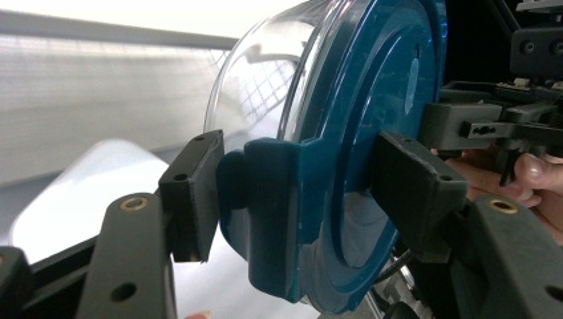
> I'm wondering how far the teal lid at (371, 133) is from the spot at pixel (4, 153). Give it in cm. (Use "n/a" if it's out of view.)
31
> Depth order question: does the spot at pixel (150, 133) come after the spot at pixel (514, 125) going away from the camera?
Yep
